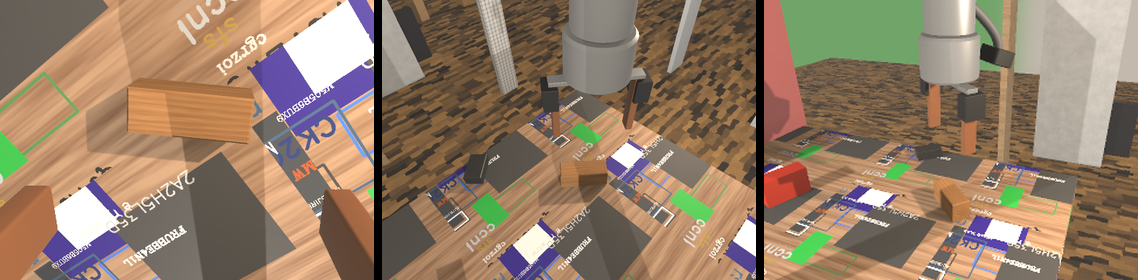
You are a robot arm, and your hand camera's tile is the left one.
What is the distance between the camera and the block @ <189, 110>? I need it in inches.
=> 9 in.
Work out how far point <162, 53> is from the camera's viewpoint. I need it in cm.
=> 24 cm.
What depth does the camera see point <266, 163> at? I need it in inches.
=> 10 in.
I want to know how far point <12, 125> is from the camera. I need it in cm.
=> 28 cm.
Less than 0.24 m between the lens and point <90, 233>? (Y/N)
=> N.
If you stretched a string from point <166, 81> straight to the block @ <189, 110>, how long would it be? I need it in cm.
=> 4 cm.
